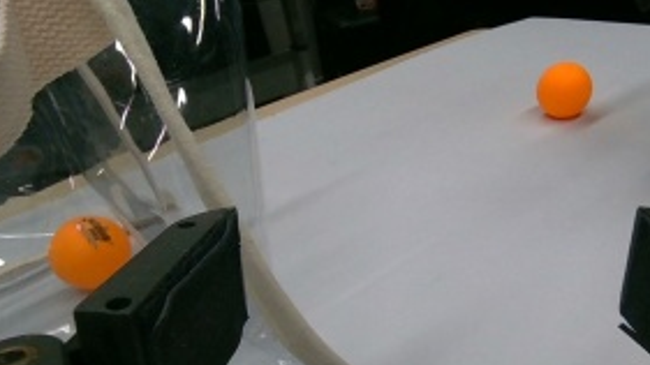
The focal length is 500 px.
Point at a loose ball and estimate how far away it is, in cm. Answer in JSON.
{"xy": [563, 88], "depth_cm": 36.4}
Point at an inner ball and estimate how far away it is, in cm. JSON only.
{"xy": [91, 250], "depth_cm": 25.7}
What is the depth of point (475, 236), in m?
0.28
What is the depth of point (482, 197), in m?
0.31
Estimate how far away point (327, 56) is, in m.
1.57
